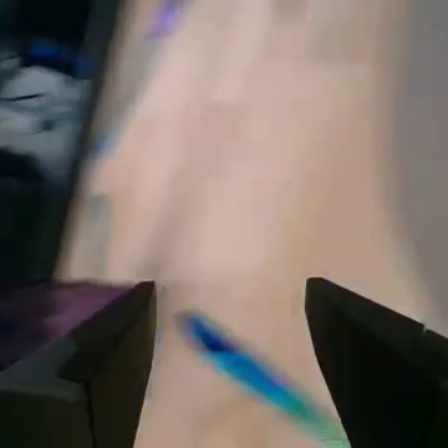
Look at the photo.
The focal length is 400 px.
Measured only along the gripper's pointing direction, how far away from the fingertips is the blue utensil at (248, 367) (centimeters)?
11.3 centimeters
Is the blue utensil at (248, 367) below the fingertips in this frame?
yes
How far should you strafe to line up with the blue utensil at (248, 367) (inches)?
right by 0.9 inches
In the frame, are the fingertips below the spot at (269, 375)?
no
